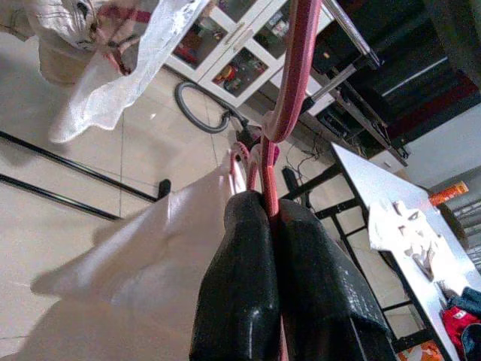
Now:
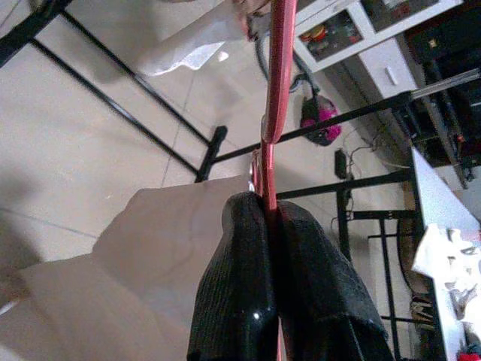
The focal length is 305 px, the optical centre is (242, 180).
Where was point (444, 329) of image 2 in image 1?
[417, 293]
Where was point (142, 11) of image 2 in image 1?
[53, 99]
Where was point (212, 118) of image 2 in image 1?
[153, 176]
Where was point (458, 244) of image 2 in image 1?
[405, 214]
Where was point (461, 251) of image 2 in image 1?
[409, 218]
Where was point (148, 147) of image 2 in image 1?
[94, 222]
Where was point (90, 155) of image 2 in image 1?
[33, 250]
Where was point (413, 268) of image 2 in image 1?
[371, 247]
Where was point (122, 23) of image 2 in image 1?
[35, 115]
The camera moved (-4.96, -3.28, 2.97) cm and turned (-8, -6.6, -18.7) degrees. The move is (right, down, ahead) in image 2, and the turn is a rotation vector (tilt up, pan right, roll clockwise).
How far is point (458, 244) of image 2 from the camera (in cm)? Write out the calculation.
In image 1: (405, 214)
Lens distortion: small
Without the rotation = (405, 214) rotated by (8, 6.6, 18.7) degrees = (435, 232)
Disparity in x = 435 - 458 = -23 px
Pixels from centre = 435 - 242 = 193 px
Depth = (focal length * move right - pixels from centre * move ahead) / disparity = (305 * (-4.96) - 193 * 2.97) / (-23) = (-1512.8 - 573.21) / (-23) = -2086.01 / (-23) = 90.7 cm
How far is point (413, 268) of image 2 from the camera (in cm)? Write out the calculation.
In image 1: (371, 247)
Lens distortion: small
Without the rotation = (371, 247) rotated by (8, 6.6, 18.7) degrees = (387, 250)
Disparity in x = 387 - 413 = -26 px
Pixels from centre = 387 - 242 = 145 px
Depth = (focal length * move right - pixels from centre * move ahead) / disparity = (305 * (-4.96) - 145 * 2.97) / (-26) = (-1512.8 - 430.65) / (-26) = -1943.45 / (-26) = 74.7 cm
